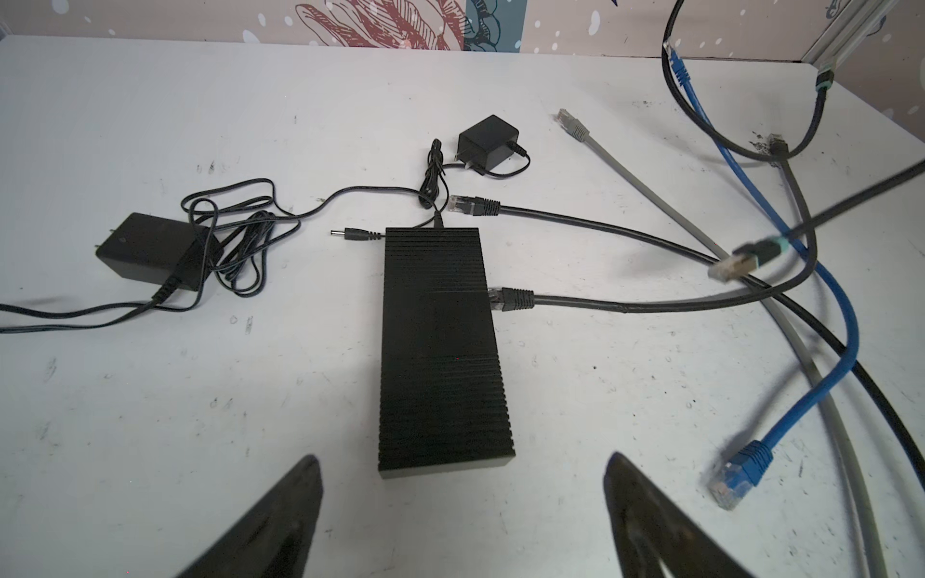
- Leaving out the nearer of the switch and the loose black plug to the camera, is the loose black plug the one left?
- yes
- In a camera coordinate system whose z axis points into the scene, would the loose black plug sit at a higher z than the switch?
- yes
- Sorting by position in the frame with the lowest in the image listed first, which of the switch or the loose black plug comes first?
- the switch
